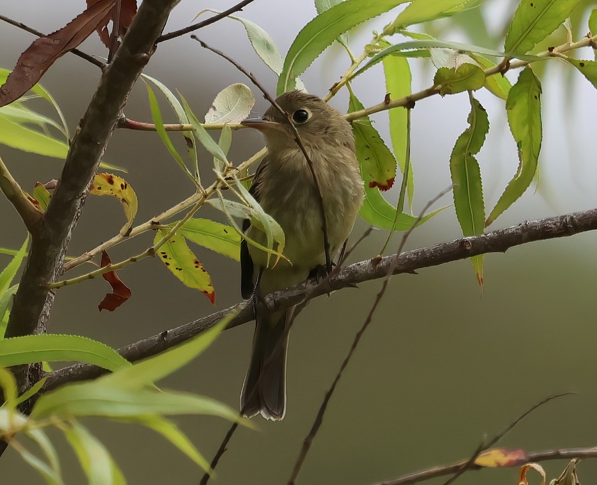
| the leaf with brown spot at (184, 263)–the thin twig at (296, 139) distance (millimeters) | 71 |
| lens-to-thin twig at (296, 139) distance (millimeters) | 347 |
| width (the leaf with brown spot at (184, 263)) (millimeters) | 11 |
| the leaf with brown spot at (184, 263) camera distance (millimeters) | 384 |
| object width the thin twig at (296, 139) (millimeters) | 2 |
